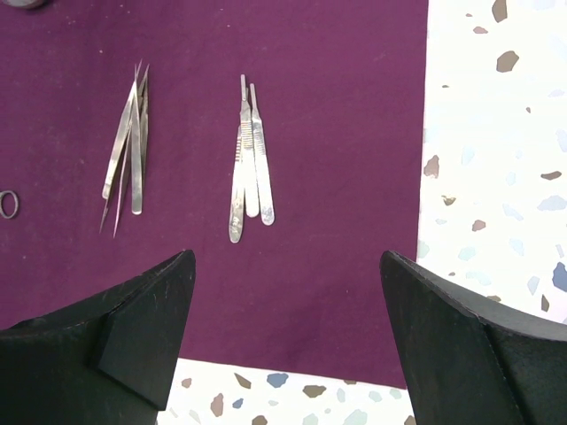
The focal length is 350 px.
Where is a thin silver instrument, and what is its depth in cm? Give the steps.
Pixel: (262, 173)
Endpoints: (251, 83), (269, 225)
Span in the image = √((269 - 251)² + (225 - 83)²) = 143 px
True span ≈ 12.4 cm
Depth = focal length × true span / span in the image = 350 × 12.4 / 143 = 30.3 cm
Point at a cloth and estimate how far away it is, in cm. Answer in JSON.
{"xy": [288, 298], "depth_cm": 29.1}
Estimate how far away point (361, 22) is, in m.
0.289
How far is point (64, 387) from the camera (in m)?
0.064
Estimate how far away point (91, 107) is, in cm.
33.1
